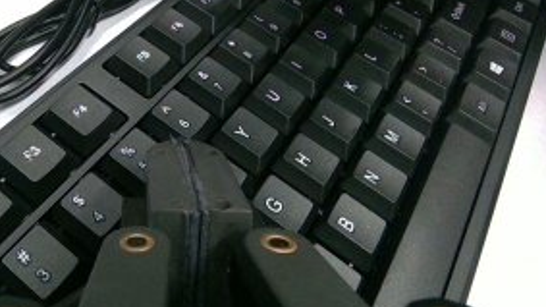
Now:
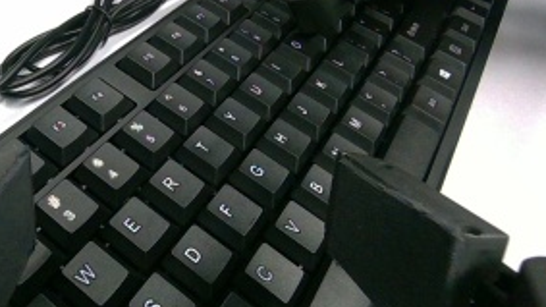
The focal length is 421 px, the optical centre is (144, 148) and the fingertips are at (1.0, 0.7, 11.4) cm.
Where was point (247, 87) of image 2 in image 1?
[263, 93]
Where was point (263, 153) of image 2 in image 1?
[281, 180]
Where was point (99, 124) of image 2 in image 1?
[81, 147]
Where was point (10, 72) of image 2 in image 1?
out of view
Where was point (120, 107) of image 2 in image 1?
[108, 123]
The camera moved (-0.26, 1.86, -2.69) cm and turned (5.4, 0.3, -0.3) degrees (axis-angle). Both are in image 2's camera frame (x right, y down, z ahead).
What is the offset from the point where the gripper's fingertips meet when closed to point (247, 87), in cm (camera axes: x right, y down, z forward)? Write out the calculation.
Same point in image 1: (263, 93)
Lens distortion: small
Corrected for the turn = (263, 93) rotated by (-5.4, -0.3, 0.3) degrees = (260, 134)
Parallax in y = 134 - 87 = 47 px
Pixels from centre = 134 - 148 = -14 px
Depth = (focal length * move down - pixels from centre * move ahead) / parallax = (421 * 1.86 - (-14) * (-2.69)) / 47 = (783.06 - 37.66) / 47 = 745.4 / 47 = 15.9 cm
Right of the camera = (x - centre x) * depth / focal length = (247 - 144) * 15.9 / 421 = 3.9 cm
Down from the camera = (y - centre y) * depth / focal length = (87 - 148) * 15.9 / 421 = -2.3 cm
From the fingertips = (right, down, depth) - fingertips = (3.9, -2.3, 15.9) - (1.0, 0.7, 11.4) = (2.9, -3.0, 4.5) cm
Between the fingers? no
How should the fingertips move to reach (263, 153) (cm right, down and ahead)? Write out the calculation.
Same point in image 1: (281, 180)
Lens distortion: small
Corrected for the turn = (281, 180) rotated by (-5.4, -0.3, 0.3) degrees = (280, 221)
Parallax in y = 221 - 153 = 68 px
Pixels from centre = 221 - 148 = 73 px
Depth = (focal length * move down - pixels from centre * move ahead) / parallax = (421 * 1.86 - 73 * (-2.69)) / 68 = (783.06 - (-196.37)) / 68 = 979.43 / 68 = 14.4 cm
Right of the camera = (x - centre x) * depth / focal length = (263 - 144) * 14.4 / 421 = 4.1 cm
Down from the camera = (y - centre y) * depth / focal length = (153 - 148) * 14.4 / 421 = 0.2 cm
From the fingertips = (right, down, depth) - fingertips = (4.1, 0.2, 14.4) - (1.0, 0.7, 11.4) = (3.1, -0.5, 3.0) cm
Between the fingers? no
